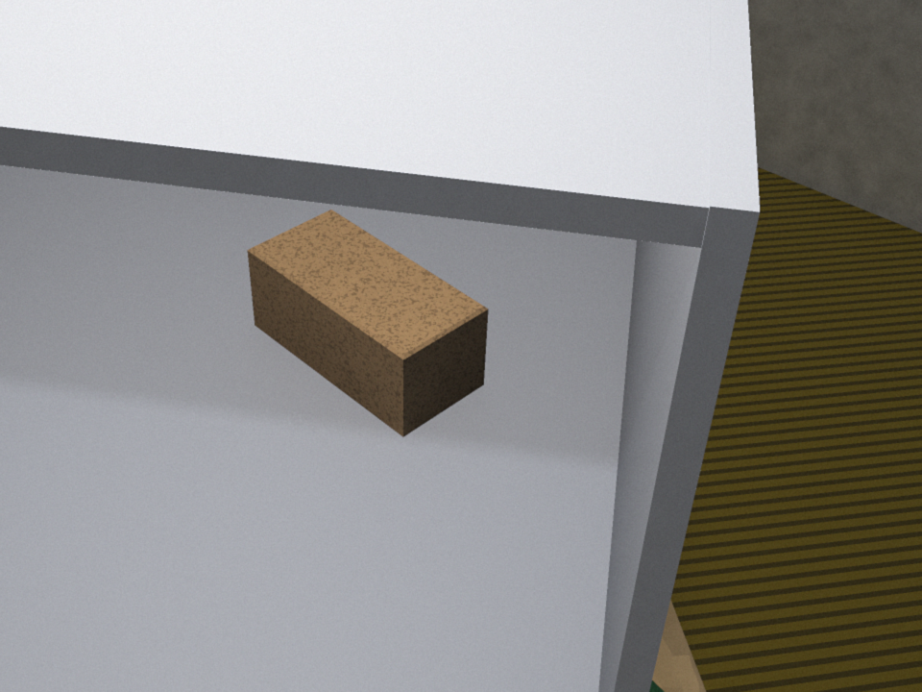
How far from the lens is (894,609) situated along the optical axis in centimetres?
206.8

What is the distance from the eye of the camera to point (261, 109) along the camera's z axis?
149mm

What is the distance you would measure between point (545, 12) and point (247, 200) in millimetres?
222

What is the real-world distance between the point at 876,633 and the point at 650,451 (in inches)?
79.63

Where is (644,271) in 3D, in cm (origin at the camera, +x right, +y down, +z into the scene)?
(4.4, -1.8, 28.2)

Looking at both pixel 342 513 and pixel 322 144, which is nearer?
pixel 322 144

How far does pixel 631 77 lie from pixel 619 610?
9.5 cm

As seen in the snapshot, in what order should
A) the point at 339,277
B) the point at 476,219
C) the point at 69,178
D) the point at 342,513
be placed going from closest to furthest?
the point at 476,219, the point at 342,513, the point at 339,277, the point at 69,178

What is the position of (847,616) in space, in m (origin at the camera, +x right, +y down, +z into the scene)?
(0.665, 0.465, 2.053)

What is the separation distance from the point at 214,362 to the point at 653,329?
0.477 feet

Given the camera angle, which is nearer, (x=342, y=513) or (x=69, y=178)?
(x=342, y=513)

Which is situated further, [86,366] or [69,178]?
[69,178]

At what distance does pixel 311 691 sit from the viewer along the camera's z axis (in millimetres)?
243

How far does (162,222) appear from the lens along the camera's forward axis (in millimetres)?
370

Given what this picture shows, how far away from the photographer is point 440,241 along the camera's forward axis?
14.44 inches

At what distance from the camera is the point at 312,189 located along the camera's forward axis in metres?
0.142

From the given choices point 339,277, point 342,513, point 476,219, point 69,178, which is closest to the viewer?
point 476,219

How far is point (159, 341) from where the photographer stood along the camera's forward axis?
0.326 m

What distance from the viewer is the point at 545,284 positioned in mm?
352

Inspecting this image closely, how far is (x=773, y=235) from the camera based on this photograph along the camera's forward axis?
294.2 centimetres

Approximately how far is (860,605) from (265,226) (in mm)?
1924

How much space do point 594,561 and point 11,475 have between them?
0.140 metres

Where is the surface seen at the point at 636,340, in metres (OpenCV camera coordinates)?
(0.041, -0.001, 0.281)
